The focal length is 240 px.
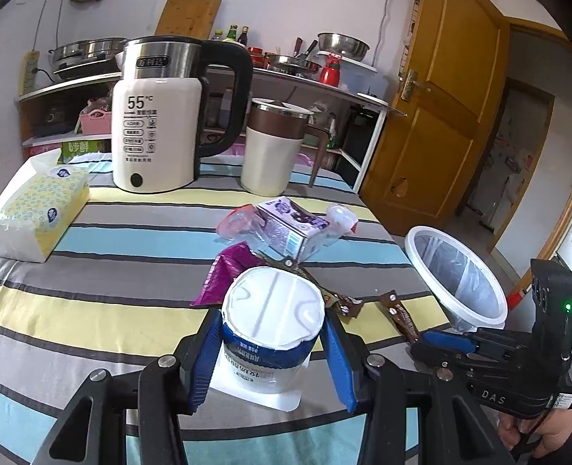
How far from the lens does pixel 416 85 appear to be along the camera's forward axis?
3.054ft

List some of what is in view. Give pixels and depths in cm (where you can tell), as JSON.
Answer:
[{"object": "wooden door", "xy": [445, 105], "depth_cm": 99.0}, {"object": "white yogurt cup", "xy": [270, 310], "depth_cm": 10.1}, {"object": "white kettle", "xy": [156, 119], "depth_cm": 24.6}, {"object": "cream jug", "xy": [270, 148], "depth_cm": 31.2}, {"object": "tissue pack", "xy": [38, 211]}]

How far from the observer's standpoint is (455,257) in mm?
428

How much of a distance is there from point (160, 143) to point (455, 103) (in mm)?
1470

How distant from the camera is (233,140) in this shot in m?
0.327

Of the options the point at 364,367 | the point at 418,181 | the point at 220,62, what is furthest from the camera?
the point at 418,181

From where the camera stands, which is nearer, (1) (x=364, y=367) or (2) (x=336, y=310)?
(1) (x=364, y=367)

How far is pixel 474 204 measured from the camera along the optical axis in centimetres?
253.3

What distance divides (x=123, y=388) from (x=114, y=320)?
115mm

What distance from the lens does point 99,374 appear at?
5.4 cm

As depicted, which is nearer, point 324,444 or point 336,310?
point 324,444

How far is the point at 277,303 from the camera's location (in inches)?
4.12

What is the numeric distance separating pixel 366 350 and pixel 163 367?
0.075 metres

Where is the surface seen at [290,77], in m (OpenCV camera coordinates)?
(0.026, -0.584, 0.780)

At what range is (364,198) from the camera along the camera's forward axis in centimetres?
130.3

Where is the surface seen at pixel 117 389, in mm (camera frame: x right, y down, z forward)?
(-57, 53, 55)

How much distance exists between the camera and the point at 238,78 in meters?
0.277

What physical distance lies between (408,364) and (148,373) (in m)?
0.206
